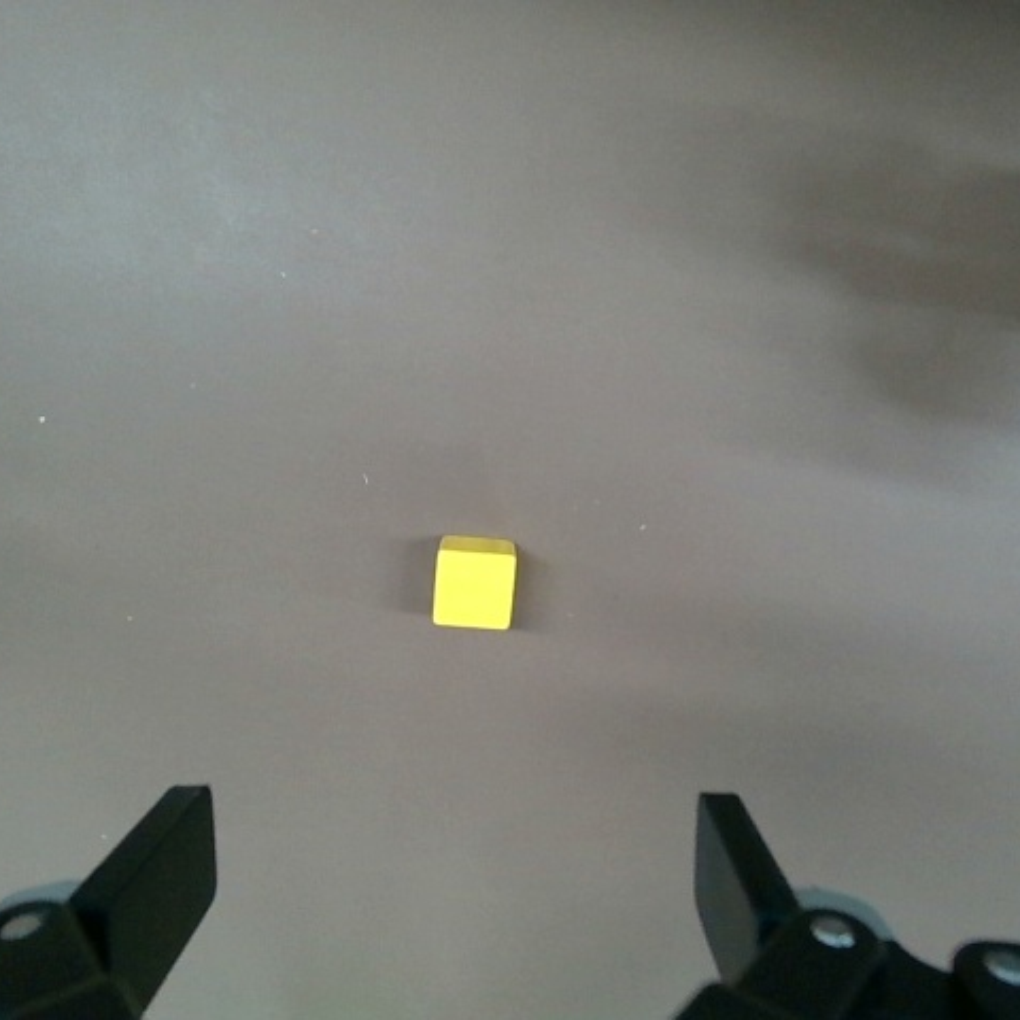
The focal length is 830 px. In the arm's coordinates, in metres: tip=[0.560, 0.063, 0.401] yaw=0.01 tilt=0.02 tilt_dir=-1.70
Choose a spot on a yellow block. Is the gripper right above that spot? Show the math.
Yellow block: pixel (477, 568)
Going straight down, the gripper lands at: (497, 520)
Offset right in the picture ≈ -0.012 m
Offset up in the picture ≈ -0.024 m
Picture right, in the arm's axes = (cos(yaw), sin(yaw)) = (cos(0.01), sin(0.01)) = (1.000, 0.010)
Picture up, in the arm's axes = (-sin(yaw), cos(yaw)) = (-0.010, 1.000)
Move = offset right × picture right + offset up × picture up = -0.012 × (1.000, 0.010) + (-0.024) × (-0.010, 1.000) = (-0.012, -0.024) m
Target = tip + move = (0.560, 0.063) + (-0.012, -0.024) = (0.548, 0.039) m
Length of the move = √((-0.012)² + (-0.024)²) = 0.027 m
Lined up (within 0.02 m)? 0.027 ≥ 0.02, so no
